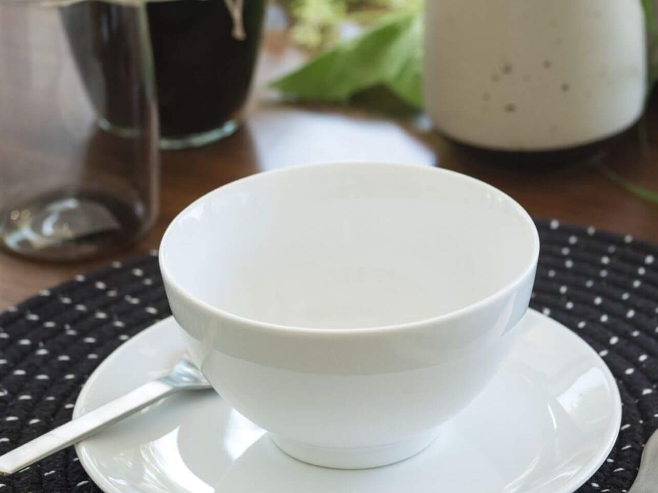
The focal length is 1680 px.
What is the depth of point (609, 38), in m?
0.856
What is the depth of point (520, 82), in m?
0.861
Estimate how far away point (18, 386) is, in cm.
68.5
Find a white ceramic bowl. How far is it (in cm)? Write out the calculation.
Pixel: (351, 301)
Edge pixels: (172, 310), (530, 289)
Apparent span = √((530 − 172)² + (310 − 289)²) = 359 px
True span ≈ 13.6 cm
Depth = focal length × true span ÷ apparent span = 1680 × 13.6 ÷ 359 = 63.6 cm
